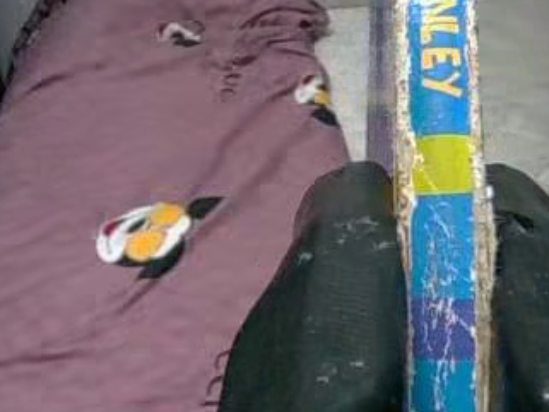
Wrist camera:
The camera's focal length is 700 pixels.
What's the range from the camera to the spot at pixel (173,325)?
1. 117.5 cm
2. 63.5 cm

2.

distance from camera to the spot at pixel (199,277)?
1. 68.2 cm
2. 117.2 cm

1.

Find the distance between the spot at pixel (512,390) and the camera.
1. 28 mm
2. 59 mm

2.

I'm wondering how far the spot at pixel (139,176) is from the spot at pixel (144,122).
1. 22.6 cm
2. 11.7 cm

2.

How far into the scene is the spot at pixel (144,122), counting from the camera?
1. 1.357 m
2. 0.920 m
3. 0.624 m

2.

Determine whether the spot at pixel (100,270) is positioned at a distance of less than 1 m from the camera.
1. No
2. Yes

2.

